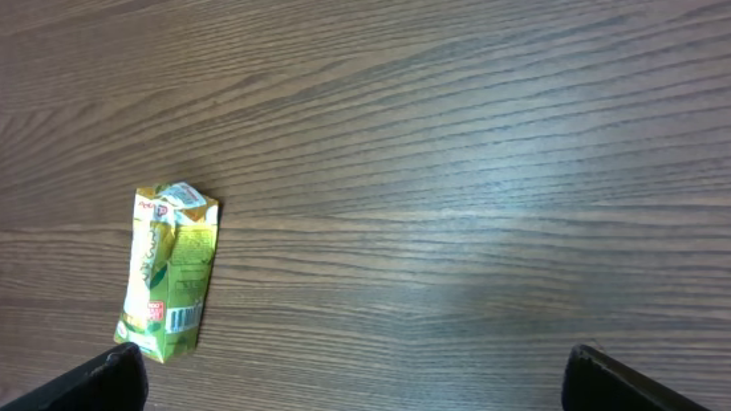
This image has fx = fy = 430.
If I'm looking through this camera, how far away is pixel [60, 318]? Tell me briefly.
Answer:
Looking through the camera, pixel [60, 318] is about 40.7 centimetres away.
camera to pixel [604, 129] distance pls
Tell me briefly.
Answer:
Pixel [604, 129] is at a depth of 27.7 centimetres.
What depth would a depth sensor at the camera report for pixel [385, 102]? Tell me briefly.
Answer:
Along the camera's viewing axis, pixel [385, 102] is 32.1 centimetres out.
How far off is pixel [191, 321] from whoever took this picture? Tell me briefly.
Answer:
The distance between the lens and pixel [191, 321] is 34.5 centimetres.
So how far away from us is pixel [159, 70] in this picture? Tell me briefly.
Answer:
In camera coordinates, pixel [159, 70] has a depth of 38.6 centimetres.
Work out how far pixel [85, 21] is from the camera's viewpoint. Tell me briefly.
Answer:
In camera coordinates, pixel [85, 21] has a depth of 41.6 centimetres.
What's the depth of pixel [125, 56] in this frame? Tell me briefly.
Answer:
Pixel [125, 56] is at a depth of 39.8 centimetres.
